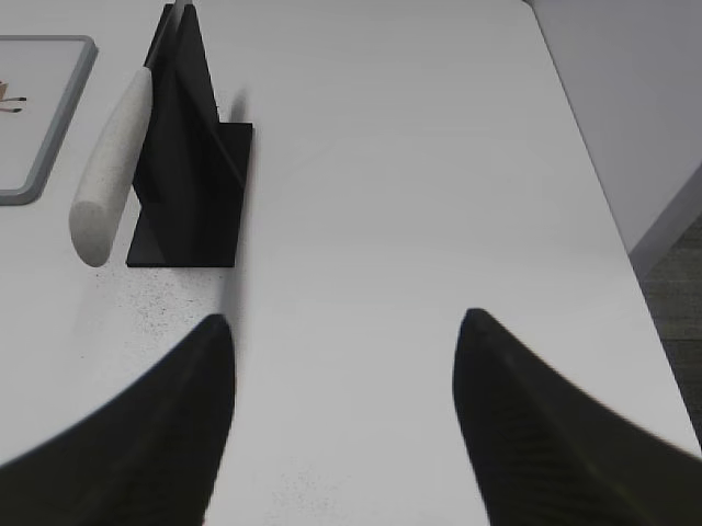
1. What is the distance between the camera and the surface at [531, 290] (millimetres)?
396mm
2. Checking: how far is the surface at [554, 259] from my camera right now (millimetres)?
413mm
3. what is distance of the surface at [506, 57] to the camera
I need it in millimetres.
557mm
